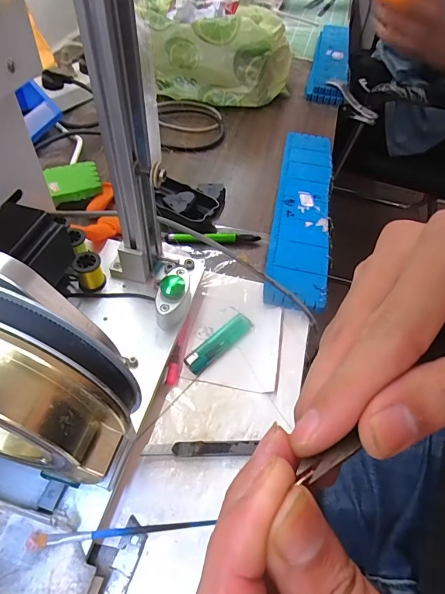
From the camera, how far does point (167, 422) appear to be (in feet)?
1.080

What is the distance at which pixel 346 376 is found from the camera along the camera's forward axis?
11.3 cm

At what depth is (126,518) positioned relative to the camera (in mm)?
282

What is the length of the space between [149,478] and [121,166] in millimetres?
246

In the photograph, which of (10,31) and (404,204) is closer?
(10,31)

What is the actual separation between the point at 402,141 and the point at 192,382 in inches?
35.46

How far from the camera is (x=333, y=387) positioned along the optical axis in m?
0.114

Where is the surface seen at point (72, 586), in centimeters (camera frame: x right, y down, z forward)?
(-9.2, 17.6, 23.2)

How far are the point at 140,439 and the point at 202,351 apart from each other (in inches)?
3.72

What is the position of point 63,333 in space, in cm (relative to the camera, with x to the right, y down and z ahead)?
(-6.4, 1.5, 15.5)

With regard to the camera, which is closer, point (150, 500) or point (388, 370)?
point (388, 370)

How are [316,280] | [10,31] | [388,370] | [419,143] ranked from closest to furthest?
[388,370] → [10,31] → [316,280] → [419,143]

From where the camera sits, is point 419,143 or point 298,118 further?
point 419,143

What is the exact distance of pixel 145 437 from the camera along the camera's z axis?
31.9cm

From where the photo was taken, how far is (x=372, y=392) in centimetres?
11.0

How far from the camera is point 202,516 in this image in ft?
0.940

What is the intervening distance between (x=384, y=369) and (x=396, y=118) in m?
0.975

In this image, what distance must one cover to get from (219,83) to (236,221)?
1.062 ft

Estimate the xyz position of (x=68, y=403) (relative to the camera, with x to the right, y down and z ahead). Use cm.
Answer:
(-6.4, 4.4, 15.8)

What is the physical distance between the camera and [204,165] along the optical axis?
1.890ft

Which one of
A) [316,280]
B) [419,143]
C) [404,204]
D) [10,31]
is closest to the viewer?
[10,31]

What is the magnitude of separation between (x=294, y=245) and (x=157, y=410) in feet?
0.820

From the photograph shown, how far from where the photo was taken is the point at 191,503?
0.292m
